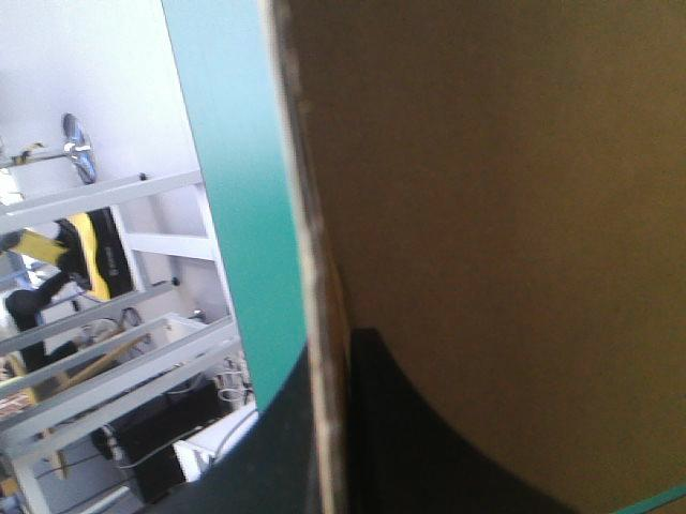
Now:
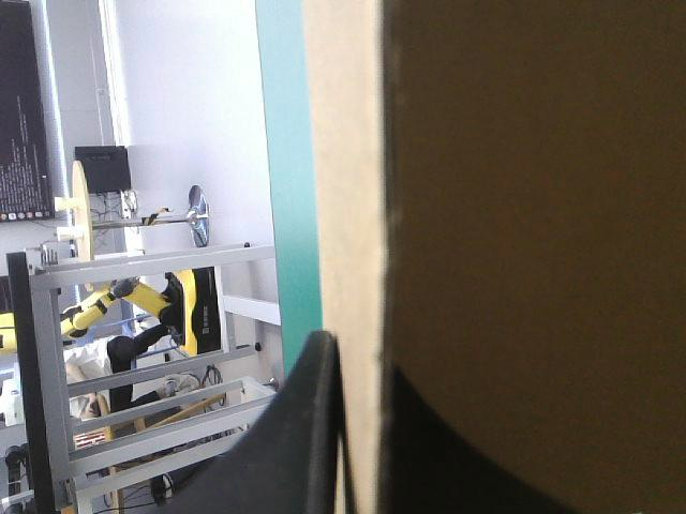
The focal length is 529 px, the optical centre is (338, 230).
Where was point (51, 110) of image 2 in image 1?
out of view
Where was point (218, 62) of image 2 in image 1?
out of view
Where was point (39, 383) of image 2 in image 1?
out of view
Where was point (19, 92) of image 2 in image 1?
out of view
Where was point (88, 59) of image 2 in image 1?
out of view
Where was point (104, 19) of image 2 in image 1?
out of view
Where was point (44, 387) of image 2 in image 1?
out of view
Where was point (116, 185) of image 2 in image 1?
out of view
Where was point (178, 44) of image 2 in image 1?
out of view
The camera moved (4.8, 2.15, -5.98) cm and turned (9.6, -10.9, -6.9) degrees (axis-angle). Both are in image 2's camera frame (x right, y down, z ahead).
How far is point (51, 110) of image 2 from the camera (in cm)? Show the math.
Match in image 1: out of view, so can't triangulate
Estimated depth ~ 363.9 cm
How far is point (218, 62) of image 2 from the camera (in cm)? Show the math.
Match in image 1: out of view, so can't triangulate
Estimated depth ~ 246.5 cm
